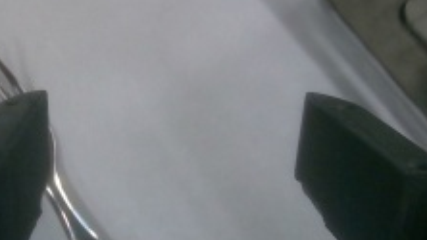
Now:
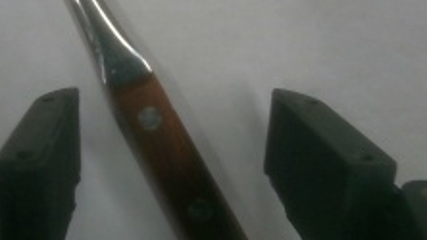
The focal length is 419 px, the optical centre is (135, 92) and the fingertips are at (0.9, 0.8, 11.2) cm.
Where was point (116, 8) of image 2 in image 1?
[82, 206]
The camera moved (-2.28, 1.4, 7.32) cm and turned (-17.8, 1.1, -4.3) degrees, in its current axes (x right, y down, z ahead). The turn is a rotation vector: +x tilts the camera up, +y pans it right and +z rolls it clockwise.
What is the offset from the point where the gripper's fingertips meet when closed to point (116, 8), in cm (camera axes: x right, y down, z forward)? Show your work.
Same point in image 1: (82, 206)
Lens distortion: small
Corrected for the turn = (82, 206) rotated by (17.8, -1.1, 4.3) degrees = (72, 69)
Parallax in y = 69 - 8 = 61 px
Pixels from centre = 69 - 92 = -23 px
Depth = (focal length × move down - pixels from centre × move ahead) / parallax = (419 × 1.4 - (-23) × 7.32) / 61 = (586.6 - (-168.36)) / 61 = 754.96 / 61 = 12.4 cm
Right of the camera = (x - centre x) × depth / focal length = (116 - 135) × 12.4 / 419 = -0.6 cm
Down from the camera = (y - centre y) × depth / focal length = (8 - 92) × 12.4 / 419 = -2.5 cm
Offset = (right, down, depth) - fingertips = (-0.6, -2.5, 12.4) - (0.9, 0.8, 11.2) = (-1.5, -3.3, 1.2) cm
Is that point where the fingertips would close? no
